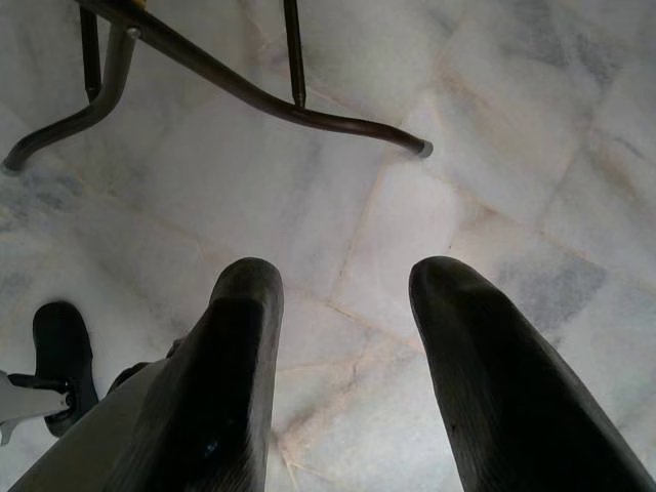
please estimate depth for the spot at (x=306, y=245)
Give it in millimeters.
639 millimeters
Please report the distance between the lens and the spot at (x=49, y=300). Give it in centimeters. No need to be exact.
62 centimeters
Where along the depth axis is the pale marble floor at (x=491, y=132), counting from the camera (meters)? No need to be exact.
0.66 meters
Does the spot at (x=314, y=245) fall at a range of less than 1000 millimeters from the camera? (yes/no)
yes
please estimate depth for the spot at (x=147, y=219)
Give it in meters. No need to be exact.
0.62 meters
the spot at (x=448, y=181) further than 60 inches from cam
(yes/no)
no
